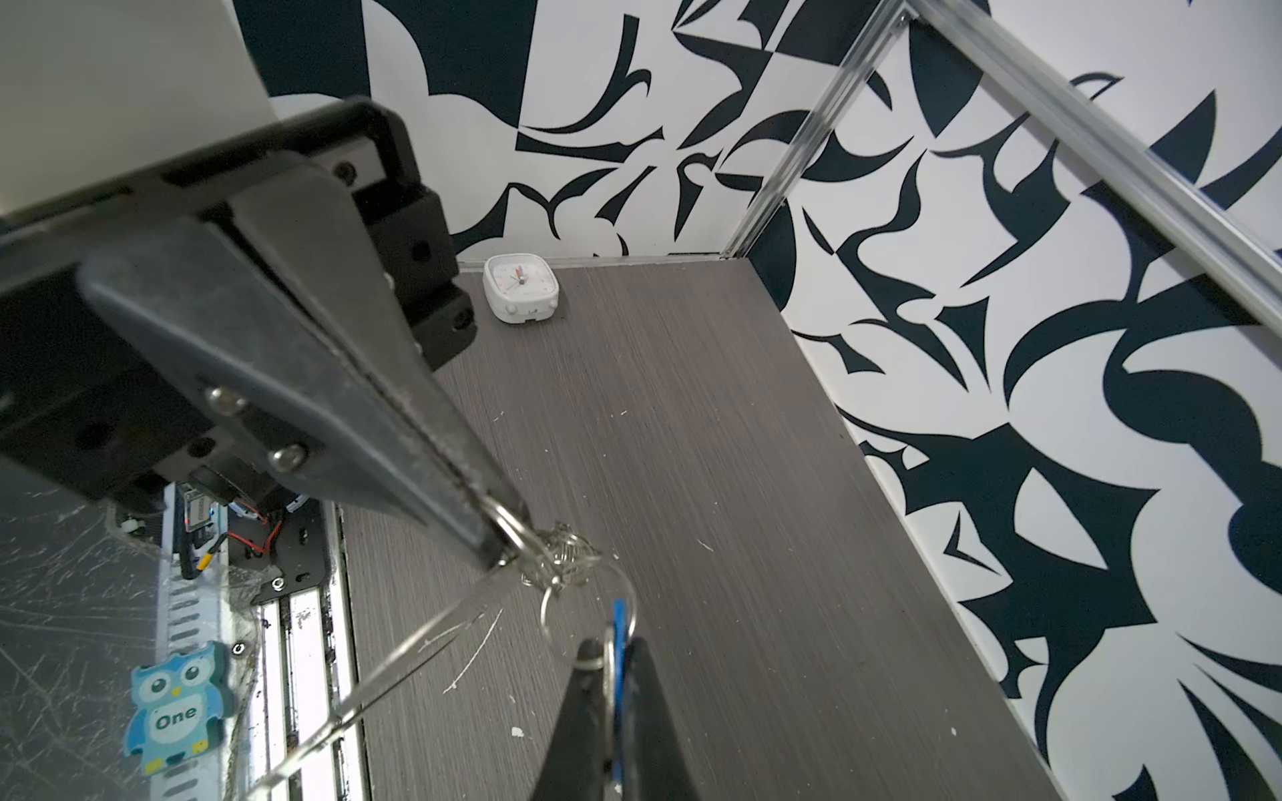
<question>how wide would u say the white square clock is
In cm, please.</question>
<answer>9.6</answer>
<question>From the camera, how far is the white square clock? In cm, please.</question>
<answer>58.9</answer>
